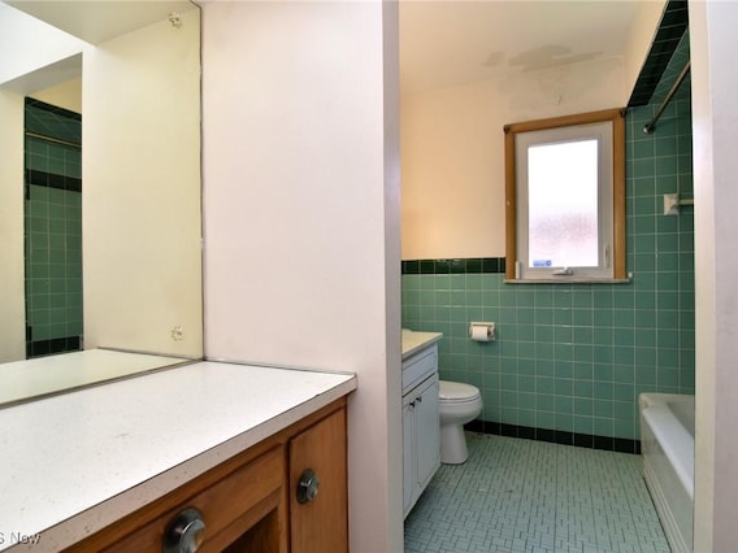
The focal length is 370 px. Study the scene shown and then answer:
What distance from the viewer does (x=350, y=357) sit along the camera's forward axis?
1031mm

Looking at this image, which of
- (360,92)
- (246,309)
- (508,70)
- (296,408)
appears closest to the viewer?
(296,408)

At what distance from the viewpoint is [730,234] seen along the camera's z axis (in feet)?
2.45

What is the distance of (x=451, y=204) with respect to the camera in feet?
8.87

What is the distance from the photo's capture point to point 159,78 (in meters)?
1.29

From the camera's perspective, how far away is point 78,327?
41.9 inches

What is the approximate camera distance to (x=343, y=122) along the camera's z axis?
1037 mm

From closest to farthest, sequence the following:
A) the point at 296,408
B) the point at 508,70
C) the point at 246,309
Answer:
1. the point at 296,408
2. the point at 246,309
3. the point at 508,70

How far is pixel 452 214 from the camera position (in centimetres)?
270

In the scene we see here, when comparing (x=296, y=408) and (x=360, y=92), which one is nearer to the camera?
(x=296, y=408)

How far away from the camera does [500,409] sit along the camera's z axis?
8.35 feet

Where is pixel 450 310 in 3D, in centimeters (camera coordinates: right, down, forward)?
(59, 25, 269)

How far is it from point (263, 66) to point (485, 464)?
227cm

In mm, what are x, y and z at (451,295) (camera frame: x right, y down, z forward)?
(602, 136, 2691)

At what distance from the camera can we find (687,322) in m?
2.10

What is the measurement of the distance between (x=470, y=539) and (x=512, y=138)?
2.31 metres

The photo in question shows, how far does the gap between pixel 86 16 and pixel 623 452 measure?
10.5 feet

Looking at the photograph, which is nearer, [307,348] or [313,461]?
[313,461]

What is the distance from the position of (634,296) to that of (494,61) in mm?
1704

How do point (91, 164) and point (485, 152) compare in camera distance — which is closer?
point (91, 164)

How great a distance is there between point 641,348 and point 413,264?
5.07 feet

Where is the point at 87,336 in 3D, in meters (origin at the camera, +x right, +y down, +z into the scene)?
(-0.79, 0.17, 1.09)

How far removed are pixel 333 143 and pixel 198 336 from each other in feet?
2.57
